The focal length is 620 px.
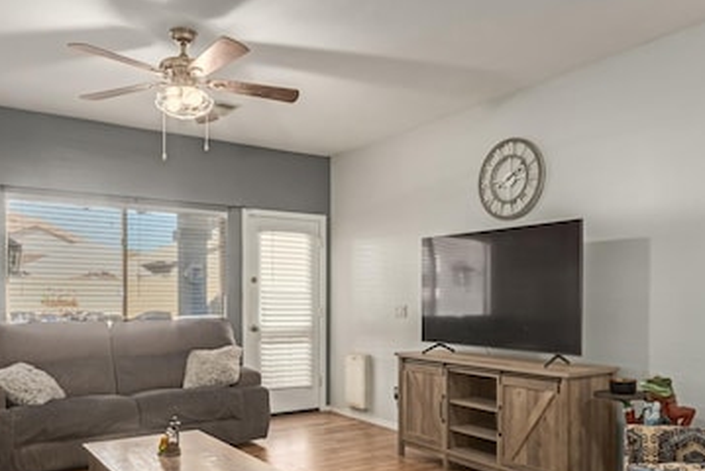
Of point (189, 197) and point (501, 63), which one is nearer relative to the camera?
point (501, 63)

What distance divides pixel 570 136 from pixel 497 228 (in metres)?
0.82

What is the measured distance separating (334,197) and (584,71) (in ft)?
10.3

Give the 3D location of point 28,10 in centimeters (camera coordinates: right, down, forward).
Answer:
(-169, -116, 335)

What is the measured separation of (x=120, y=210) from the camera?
220 inches

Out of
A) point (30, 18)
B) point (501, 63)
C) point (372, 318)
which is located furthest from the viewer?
point (372, 318)

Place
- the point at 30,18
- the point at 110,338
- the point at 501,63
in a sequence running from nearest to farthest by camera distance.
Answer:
the point at 30,18 → the point at 501,63 → the point at 110,338

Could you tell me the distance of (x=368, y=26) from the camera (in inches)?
140

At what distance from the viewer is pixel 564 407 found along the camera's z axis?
11.4 ft

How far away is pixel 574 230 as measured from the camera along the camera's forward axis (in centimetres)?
373

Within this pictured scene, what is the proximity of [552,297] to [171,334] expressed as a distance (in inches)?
127

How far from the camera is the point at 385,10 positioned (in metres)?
3.38

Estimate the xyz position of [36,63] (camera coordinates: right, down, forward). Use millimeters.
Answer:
(-2034, -1093, 4111)

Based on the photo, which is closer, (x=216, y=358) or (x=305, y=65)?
(x=305, y=65)

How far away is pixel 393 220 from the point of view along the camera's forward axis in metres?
5.82

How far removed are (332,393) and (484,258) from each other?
2.83 m

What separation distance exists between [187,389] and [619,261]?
10.8 feet

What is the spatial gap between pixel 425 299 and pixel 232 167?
246 cm

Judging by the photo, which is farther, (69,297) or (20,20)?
(69,297)

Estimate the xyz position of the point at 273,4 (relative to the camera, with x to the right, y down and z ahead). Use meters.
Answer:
(-0.41, -1.18, 3.32)

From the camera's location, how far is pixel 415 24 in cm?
355

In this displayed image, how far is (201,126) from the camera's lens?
5688mm

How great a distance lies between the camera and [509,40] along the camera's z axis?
148 inches
